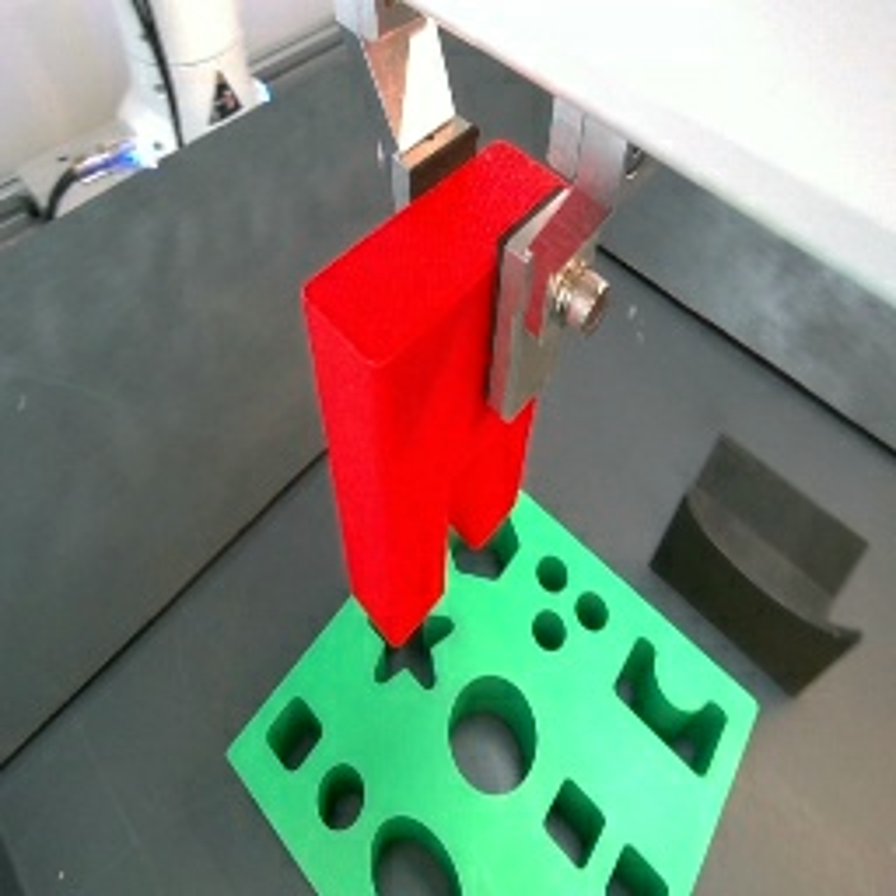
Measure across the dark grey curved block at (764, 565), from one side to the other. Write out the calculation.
Actual size ≈ 11.0 cm
Opposite edges: (714, 621), (817, 507)
Size in pixels = √((817 − 714)² + (621 − 507)²) = 154 px
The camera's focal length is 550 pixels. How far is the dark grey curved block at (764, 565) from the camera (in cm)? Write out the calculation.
Depth = focal length × actual size ÷ size in pixels = 550 × 11.0 ÷ 154 = 39.3 cm
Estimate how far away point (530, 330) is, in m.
0.122
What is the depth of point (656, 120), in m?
0.071
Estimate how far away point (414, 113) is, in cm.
13.1
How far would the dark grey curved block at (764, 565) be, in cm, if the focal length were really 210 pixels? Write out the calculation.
Depth = focal length × actual size ÷ size in pixels = 210 × 11.0 ÷ 154 = 15.0 cm
